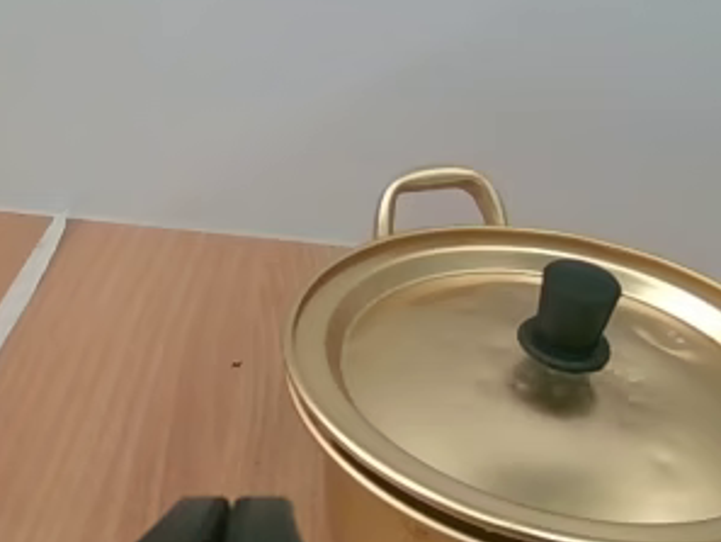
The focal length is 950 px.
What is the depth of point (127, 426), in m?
0.360
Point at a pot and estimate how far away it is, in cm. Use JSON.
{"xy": [586, 453], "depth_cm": 25.2}
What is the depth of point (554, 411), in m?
0.264
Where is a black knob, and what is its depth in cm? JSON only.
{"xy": [578, 292], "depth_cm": 27.2}
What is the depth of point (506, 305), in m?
0.318
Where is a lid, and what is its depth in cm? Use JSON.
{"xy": [564, 390], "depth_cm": 27.2}
